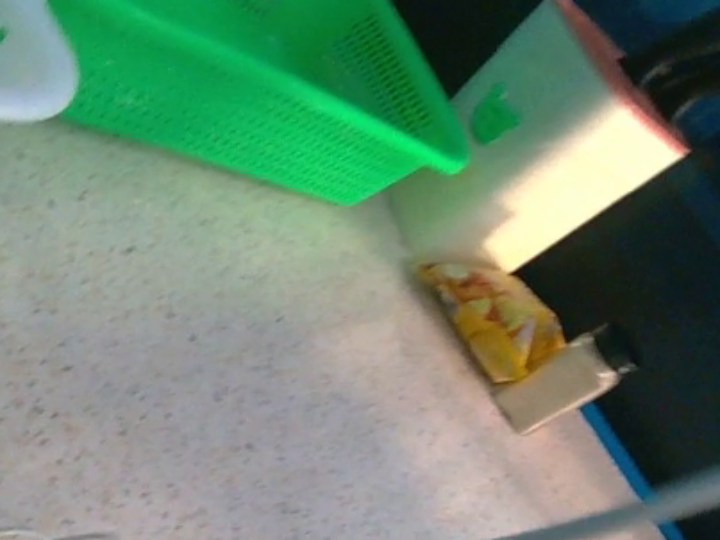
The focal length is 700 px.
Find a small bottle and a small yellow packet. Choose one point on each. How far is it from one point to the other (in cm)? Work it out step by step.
Small bottle: pixel (597, 358), depth ≈ 50.5 cm
Small yellow packet: pixel (510, 331), depth ≈ 53.0 cm
Difference in the image plane ≈ 6.1 cm
Depth difference = 53.0 - 50.5 = 2.5 cm
Distance = √(difference in the image plane² + depth difference²) = √(6.1² + 2.5²) = 6.6 cm
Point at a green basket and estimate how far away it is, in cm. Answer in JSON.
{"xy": [295, 84], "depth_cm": 37.2}
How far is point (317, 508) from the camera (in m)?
0.379
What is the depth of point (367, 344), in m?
0.489
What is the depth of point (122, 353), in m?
0.348
